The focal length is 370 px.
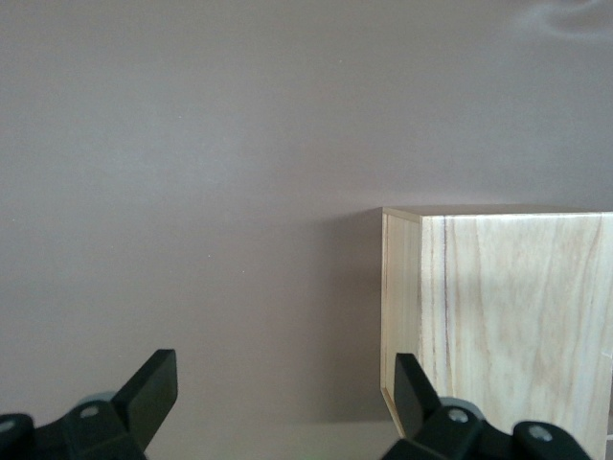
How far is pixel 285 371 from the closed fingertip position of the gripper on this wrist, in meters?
0.561

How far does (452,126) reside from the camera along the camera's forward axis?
647mm

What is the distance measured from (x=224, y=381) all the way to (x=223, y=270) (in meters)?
0.211

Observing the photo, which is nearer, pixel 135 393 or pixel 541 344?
pixel 135 393

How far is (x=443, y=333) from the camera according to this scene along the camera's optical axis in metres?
0.467

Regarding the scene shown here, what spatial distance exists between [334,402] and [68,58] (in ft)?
2.502

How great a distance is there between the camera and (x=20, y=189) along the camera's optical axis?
63.6cm

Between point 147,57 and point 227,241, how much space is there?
0.337 meters

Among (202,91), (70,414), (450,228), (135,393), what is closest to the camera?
(135,393)

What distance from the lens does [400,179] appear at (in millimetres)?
655

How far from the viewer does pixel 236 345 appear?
68.1cm

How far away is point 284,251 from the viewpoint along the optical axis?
2.177ft

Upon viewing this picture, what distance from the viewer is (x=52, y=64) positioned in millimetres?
614

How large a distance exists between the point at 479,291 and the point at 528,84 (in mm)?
415

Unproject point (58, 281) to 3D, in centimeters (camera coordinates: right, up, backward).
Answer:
(-44.7, -8.4, -65.7)

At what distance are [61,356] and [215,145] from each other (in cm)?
47.8

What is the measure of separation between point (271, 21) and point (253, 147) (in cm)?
21.0

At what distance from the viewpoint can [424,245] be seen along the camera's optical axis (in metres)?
0.452

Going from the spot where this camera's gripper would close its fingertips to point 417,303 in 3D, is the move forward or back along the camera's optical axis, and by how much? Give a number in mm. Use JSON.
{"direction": "forward", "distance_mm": 311}

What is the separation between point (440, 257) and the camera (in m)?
0.455

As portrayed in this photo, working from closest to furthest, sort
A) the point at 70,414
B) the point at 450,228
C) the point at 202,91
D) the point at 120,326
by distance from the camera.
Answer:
the point at 70,414 < the point at 450,228 < the point at 202,91 < the point at 120,326

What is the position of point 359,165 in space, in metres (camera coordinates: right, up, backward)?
(0.088, 0.120, -0.650)

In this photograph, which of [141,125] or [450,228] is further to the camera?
[141,125]

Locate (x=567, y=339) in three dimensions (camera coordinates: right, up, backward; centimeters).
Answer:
(33.3, -13.7, -47.5)

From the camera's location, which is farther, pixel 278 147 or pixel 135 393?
pixel 278 147

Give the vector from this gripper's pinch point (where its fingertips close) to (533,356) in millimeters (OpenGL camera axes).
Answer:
(301, -96, -312)

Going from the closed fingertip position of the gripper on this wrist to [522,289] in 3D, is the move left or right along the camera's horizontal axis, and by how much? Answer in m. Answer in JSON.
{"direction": "right", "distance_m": 0.279}
